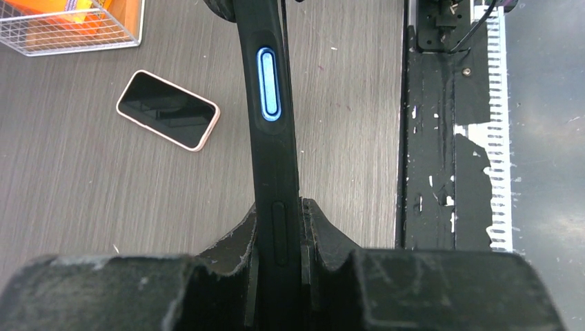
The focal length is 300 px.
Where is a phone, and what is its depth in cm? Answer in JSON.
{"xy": [165, 108], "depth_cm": 43.5}
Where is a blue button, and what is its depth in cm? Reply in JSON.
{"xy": [265, 56], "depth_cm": 8.0}
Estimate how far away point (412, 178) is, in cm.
38.9
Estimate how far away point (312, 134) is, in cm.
41.4
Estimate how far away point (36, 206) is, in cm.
44.0
